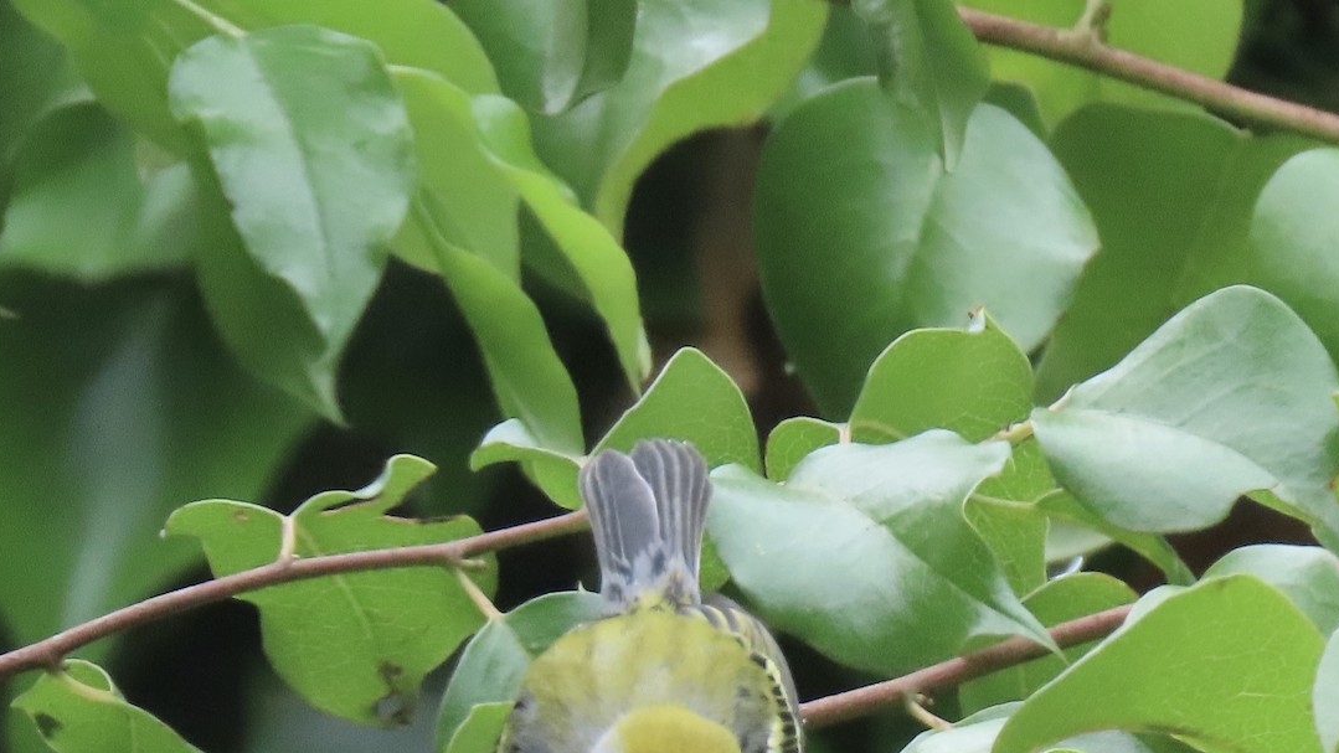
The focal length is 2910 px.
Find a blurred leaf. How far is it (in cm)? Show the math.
Pixel: (300, 189)
Edges: (286, 29), (322, 412)
Apparent size = √((322 - 286)² + (412 - 29)²) = 385 px
Actual size ≈ 5.4 cm
Distance from the camera = focal length · actual size / apparent size = 2910 · 5.4 / 385 = 40.8 cm
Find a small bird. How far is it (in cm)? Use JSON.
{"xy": [650, 717], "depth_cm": 43.3}
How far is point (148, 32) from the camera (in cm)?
43.2
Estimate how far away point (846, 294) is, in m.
0.44
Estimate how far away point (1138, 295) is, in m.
0.46
